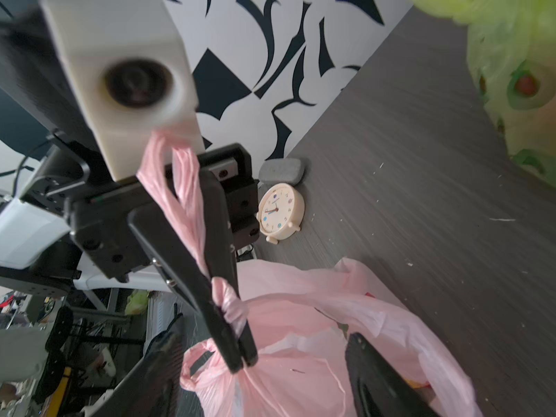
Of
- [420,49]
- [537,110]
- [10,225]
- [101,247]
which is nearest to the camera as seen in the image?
[101,247]

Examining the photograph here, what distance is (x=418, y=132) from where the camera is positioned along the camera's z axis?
16.38 inches

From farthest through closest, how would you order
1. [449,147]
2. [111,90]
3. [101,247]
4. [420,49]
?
[420,49]
[449,147]
[101,247]
[111,90]

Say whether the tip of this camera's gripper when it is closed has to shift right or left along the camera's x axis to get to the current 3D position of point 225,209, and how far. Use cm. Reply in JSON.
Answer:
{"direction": "left", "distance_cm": 2.5}

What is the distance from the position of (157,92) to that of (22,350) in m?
2.376

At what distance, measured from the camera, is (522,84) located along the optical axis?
22.1 centimetres

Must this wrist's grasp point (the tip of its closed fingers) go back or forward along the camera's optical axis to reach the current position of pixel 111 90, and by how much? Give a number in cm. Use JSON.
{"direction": "back", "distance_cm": 2.7}

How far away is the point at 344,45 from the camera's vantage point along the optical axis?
596 mm

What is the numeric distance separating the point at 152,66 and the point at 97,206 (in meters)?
0.078

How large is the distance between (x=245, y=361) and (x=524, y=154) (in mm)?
341

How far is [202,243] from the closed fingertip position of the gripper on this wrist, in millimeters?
50

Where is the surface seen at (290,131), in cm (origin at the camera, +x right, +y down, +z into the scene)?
(3.5, -21.0, 68.8)

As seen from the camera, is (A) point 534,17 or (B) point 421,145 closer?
(A) point 534,17

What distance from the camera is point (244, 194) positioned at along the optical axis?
156mm

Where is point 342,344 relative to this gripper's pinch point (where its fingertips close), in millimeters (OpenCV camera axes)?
(54, 51, 95)

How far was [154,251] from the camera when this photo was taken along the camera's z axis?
103mm

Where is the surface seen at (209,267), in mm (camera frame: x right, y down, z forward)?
(-31, 25, 104)

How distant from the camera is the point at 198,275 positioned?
101mm

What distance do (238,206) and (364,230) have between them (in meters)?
0.319

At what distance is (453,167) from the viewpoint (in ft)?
1.177

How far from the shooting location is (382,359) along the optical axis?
0.075 meters

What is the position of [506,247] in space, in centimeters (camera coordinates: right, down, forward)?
(27.3, 4.4, 28.8)

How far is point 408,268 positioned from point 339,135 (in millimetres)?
313

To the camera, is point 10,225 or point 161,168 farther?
point 10,225

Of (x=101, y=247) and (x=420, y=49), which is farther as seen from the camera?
(x=420, y=49)

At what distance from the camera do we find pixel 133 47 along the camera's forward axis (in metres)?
0.062

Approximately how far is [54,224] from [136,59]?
0.963 feet
